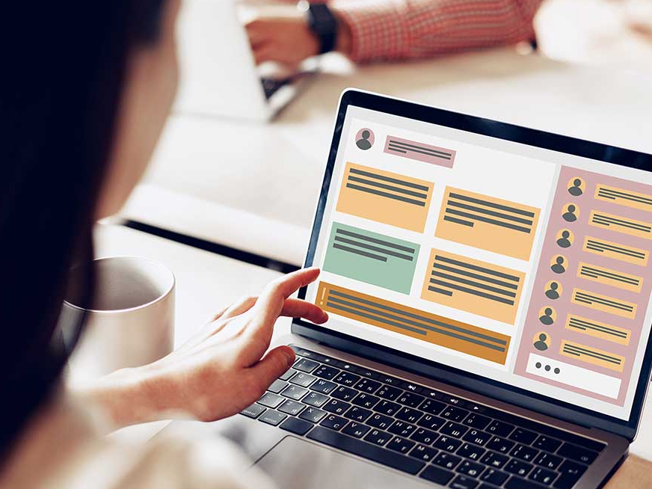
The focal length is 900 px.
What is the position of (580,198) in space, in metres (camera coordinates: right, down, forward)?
(0.21, -0.04, 0.75)

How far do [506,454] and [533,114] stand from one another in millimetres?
634

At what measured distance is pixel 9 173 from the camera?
0.39 meters

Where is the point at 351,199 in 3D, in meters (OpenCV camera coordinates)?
(0.02, -0.04, 0.83)

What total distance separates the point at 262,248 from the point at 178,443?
0.62m

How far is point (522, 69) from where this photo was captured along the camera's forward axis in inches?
53.3

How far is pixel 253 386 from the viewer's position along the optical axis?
751 millimetres

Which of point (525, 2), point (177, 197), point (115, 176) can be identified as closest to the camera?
point (115, 176)

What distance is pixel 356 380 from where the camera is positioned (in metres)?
0.80

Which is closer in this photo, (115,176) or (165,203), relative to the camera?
(115,176)

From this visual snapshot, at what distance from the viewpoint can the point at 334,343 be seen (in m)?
0.83

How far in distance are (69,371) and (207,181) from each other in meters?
0.39

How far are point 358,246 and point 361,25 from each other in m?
0.63

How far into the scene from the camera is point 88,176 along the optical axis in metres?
0.42

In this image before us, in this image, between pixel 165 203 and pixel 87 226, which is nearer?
pixel 87 226

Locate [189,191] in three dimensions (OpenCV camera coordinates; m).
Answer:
(-0.17, -0.07, 1.10)

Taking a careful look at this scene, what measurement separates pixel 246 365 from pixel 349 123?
0.24 meters

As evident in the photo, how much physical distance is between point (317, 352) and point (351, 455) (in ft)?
0.44

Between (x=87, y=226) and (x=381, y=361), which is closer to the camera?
(x=87, y=226)

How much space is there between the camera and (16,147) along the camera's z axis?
39 centimetres

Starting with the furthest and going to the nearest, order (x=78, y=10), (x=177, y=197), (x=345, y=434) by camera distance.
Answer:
(x=177, y=197) → (x=345, y=434) → (x=78, y=10)

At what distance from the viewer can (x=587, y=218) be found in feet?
2.44

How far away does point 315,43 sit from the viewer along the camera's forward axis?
136cm
